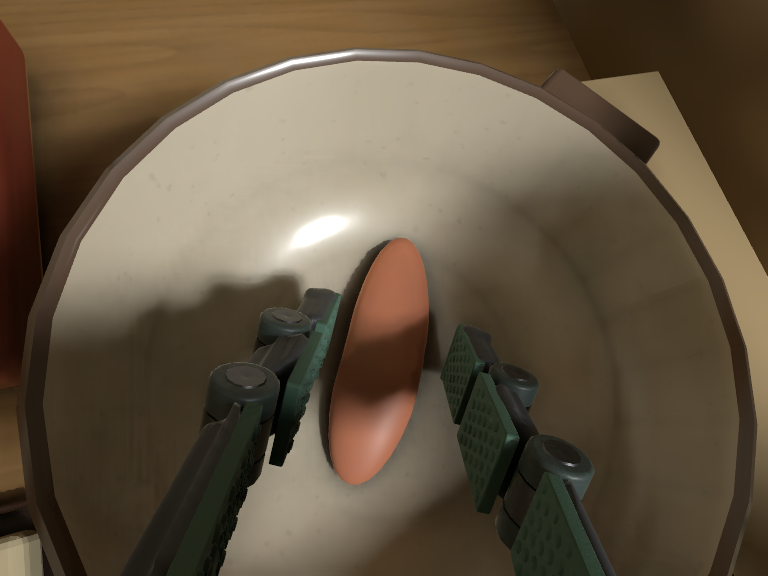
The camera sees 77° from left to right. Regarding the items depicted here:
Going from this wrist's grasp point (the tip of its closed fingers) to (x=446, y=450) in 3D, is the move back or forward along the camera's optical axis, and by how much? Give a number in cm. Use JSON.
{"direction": "forward", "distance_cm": 2.8}

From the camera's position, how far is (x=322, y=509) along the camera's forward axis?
0.182 metres

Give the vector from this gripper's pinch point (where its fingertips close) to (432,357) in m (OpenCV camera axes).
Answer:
(0.018, 0.005, 0.040)

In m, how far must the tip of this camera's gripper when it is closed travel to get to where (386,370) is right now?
0.019

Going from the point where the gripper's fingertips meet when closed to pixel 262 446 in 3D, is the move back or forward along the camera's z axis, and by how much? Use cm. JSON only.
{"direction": "back", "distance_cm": 5.8}

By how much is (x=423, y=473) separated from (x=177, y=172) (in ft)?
0.473

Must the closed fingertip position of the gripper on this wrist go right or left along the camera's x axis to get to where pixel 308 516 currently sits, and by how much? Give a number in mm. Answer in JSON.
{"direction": "left", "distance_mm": 31}

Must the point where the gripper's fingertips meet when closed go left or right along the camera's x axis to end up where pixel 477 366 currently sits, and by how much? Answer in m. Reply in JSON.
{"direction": "right", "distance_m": 0.027}

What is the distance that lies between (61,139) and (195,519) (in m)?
0.338

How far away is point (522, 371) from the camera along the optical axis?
153mm

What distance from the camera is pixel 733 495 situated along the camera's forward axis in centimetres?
13.7

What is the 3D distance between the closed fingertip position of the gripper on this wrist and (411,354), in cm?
2.4

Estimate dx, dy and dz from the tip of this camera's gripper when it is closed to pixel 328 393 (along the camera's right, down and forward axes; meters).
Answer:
(-0.026, 0.018, 0.029)

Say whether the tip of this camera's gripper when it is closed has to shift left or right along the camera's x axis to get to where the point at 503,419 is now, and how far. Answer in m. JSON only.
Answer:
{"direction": "right", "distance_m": 0.028}

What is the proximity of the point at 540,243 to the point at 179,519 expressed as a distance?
0.181 meters

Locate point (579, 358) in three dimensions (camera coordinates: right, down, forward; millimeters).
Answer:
(82, 30, 201)

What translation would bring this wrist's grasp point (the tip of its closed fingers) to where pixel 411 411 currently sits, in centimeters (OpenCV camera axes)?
(0.8, 2.3, 2.0)

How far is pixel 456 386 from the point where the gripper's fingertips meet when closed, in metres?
0.024

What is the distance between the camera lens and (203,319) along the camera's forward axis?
0.187 meters

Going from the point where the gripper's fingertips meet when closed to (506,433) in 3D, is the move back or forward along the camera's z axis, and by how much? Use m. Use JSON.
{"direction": "back", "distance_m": 0.051}
